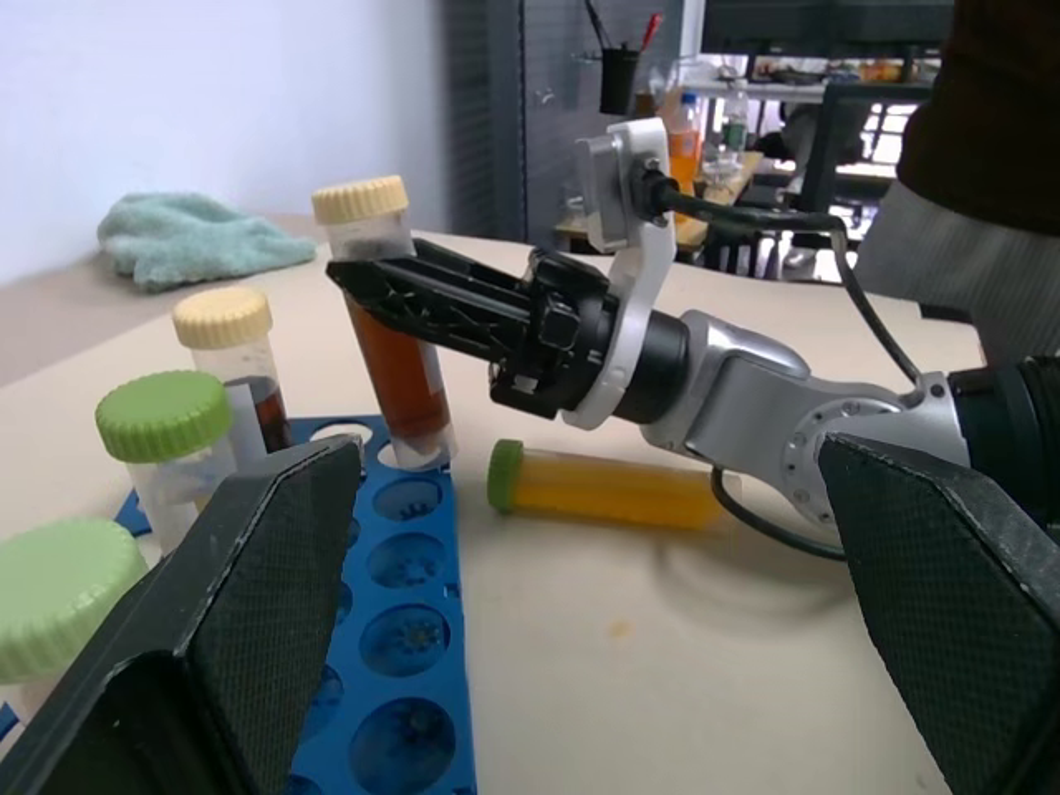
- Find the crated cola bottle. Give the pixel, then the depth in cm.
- not in view
